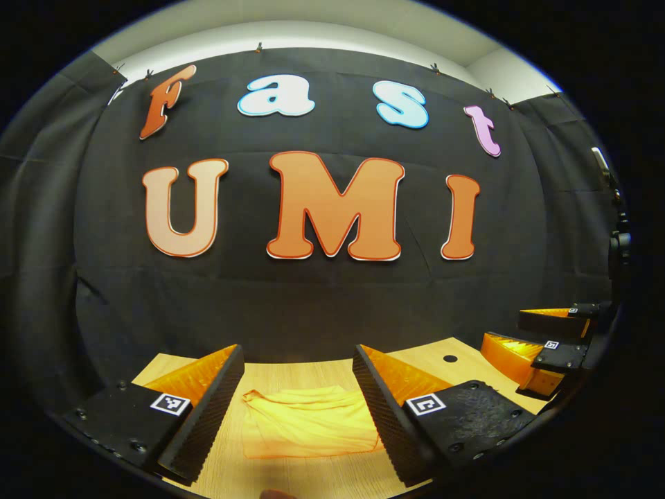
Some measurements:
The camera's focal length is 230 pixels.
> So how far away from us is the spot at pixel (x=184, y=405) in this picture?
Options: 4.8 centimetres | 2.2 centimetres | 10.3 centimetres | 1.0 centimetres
4.8 centimetres
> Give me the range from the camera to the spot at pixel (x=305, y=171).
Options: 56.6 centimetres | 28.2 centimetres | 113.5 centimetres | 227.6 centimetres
56.6 centimetres
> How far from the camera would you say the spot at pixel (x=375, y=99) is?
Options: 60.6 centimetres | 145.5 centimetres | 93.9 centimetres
60.6 centimetres
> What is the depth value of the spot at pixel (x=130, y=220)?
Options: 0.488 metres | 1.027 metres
0.488 metres
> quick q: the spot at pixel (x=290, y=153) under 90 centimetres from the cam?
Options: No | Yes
Yes
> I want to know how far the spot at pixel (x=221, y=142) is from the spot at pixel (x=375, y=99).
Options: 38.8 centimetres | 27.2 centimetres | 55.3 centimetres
55.3 centimetres
